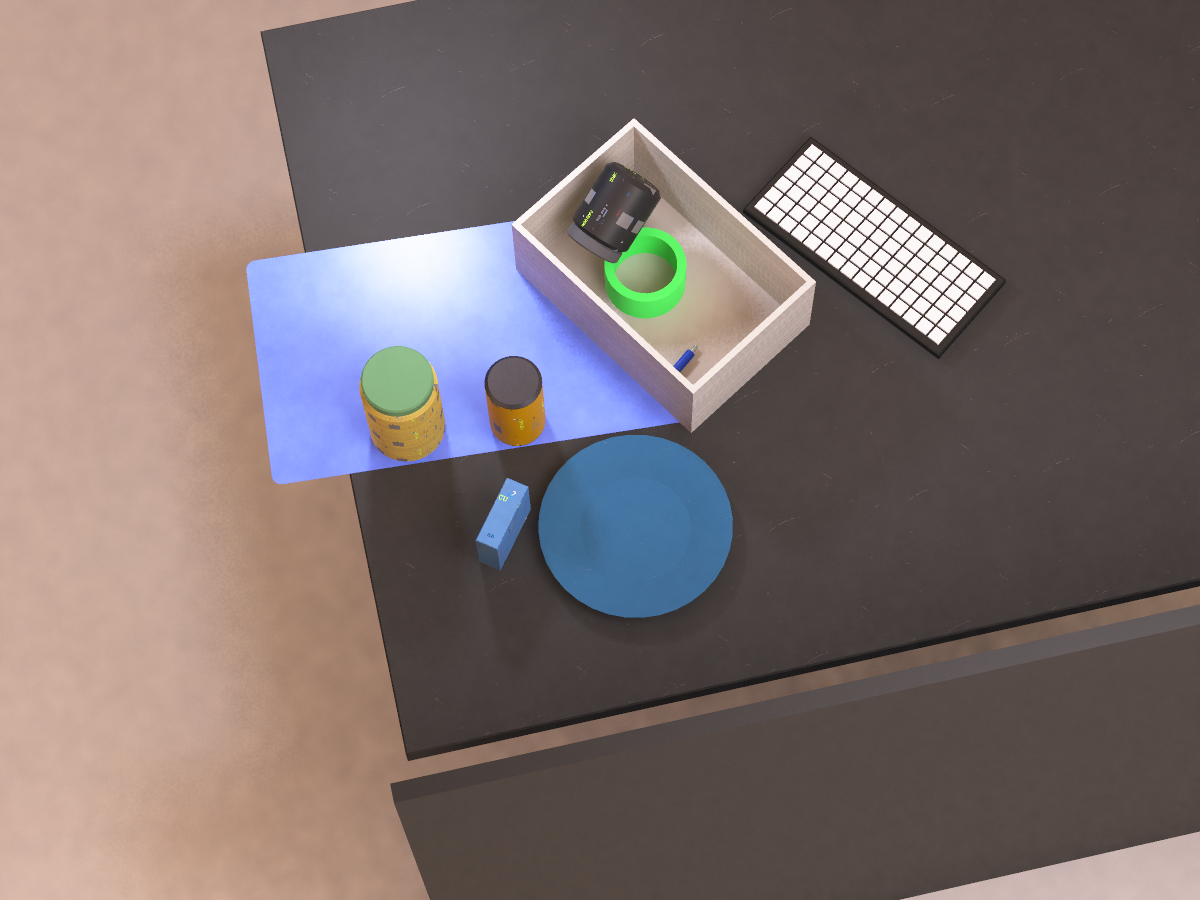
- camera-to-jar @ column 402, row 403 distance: 9ft
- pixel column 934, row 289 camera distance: 10ft
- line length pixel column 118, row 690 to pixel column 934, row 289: 5ft
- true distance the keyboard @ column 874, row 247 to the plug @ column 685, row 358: 1ft
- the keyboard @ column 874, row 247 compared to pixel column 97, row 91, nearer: the keyboard @ column 874, row 247
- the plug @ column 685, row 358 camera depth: 10ft
